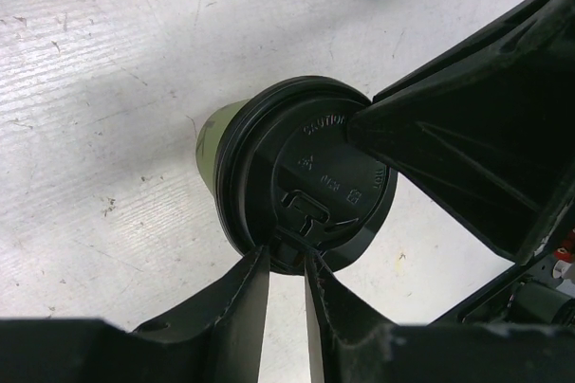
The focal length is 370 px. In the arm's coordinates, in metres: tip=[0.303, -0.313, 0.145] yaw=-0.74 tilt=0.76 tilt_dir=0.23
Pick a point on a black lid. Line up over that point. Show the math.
Black lid: at (309, 186)
Going straight down, the gripper lands at: (278, 251)
Offset right in the picture ≈ 0.015 m
Offset up in the picture ≈ 0.026 m
Picture right, in the arm's axes = (cos(yaw), sin(yaw)) = (cos(-0.74), sin(-0.74)) = (0.738, -0.674)
Picture up, in the arm's axes = (-sin(yaw), cos(yaw)) = (0.674, 0.738)
Move = offset right · picture right + offset up · picture up = 0.015 · (0.738, -0.674) + 0.026 · (0.674, 0.738) = (0.029, 0.009) m
Target = tip + move = (0.303, -0.313) + (0.029, 0.009) = (0.332, -0.304) m
Distance to move = √(0.029² + 0.009²) = 0.030 m
Lined up before moving (within 0.02 m)? 0.030 ≥ 0.02, so no
